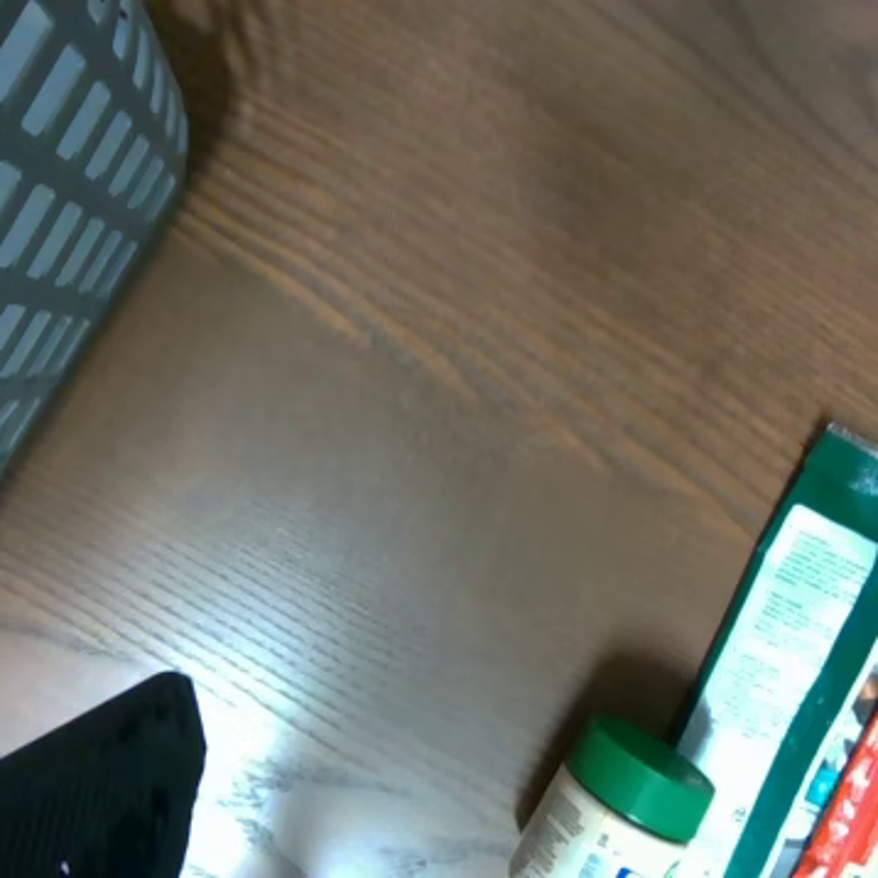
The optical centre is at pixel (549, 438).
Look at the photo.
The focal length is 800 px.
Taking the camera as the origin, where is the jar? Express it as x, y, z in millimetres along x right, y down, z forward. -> [30, 162, 338]
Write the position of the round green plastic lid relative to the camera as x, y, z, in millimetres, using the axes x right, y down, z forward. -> [34, 142, 341]
